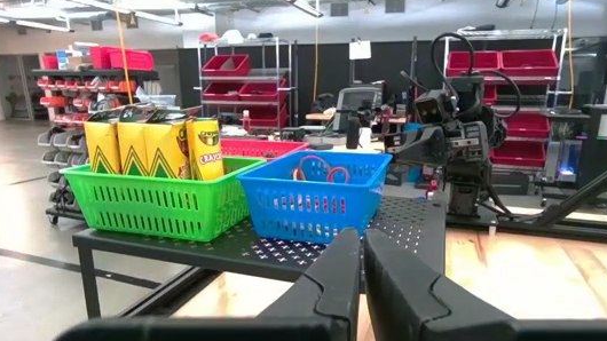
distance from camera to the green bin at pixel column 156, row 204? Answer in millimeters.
approximately 317 millimetres
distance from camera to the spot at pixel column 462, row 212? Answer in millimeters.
approximately 707 millimetres
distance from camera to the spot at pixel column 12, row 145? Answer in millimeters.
approximately 5409 millimetres
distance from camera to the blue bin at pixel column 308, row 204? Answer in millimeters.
approximately 295 millimetres
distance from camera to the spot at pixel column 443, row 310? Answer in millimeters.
approximately 58 millimetres
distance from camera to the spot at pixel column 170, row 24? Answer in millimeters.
approximately 5234 millimetres
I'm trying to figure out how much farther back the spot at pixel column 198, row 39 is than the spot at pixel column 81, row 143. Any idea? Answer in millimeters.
approximately 2232 millimetres
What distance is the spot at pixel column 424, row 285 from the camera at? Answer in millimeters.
approximately 67 millimetres
